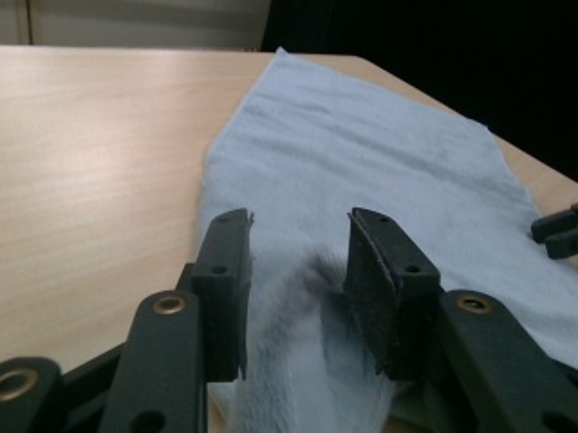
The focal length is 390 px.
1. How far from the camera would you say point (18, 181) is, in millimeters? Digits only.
244
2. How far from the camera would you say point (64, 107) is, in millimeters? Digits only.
323
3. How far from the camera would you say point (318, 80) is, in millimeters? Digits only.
566
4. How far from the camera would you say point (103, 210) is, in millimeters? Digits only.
251
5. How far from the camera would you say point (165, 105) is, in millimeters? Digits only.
382
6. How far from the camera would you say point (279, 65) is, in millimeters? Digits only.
567
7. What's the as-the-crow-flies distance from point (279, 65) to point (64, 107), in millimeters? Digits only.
326
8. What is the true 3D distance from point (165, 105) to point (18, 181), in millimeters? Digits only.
172
